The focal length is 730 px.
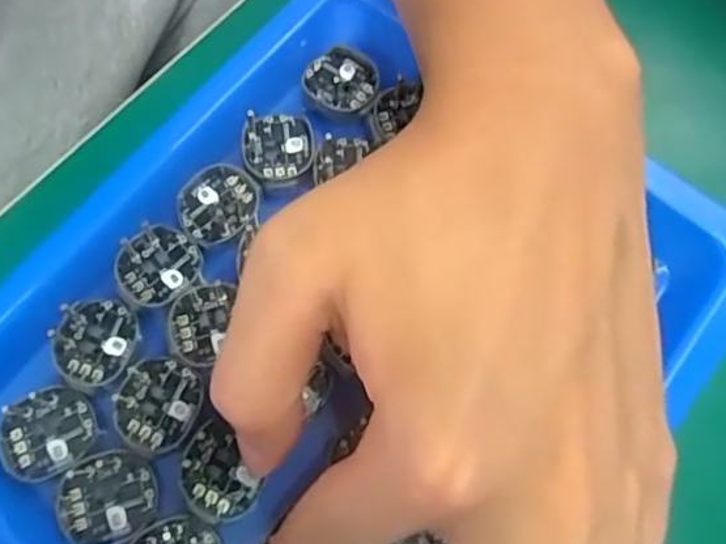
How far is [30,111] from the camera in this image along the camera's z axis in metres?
0.37

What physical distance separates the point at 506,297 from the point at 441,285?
1.5 centimetres

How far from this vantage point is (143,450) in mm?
222

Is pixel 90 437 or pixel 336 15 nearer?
pixel 90 437

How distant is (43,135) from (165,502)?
23.1cm

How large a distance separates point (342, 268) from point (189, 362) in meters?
0.09

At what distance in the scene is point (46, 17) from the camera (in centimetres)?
37.3

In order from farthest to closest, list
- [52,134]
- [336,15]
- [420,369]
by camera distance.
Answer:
[52,134] > [336,15] > [420,369]

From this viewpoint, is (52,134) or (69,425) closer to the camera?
(69,425)

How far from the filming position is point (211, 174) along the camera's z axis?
24.3 cm

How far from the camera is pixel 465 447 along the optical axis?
0.15 metres

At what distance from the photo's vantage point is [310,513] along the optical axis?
0.18m

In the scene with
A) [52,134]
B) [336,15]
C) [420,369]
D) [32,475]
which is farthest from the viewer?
[52,134]

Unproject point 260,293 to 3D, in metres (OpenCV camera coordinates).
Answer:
(-0.023, 0.004, 0.165)

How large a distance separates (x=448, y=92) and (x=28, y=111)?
0.28m

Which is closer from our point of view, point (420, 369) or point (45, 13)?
point (420, 369)

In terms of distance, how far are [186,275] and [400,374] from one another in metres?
0.11

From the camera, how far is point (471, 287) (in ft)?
0.53

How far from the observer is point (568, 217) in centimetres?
17.1

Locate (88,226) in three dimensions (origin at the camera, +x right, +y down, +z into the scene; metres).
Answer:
(-0.090, -0.015, 0.231)

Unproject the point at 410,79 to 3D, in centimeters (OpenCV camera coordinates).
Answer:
(1.6, -6.8, 25.3)

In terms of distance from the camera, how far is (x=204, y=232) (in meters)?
0.24

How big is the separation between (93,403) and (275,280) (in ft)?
0.31
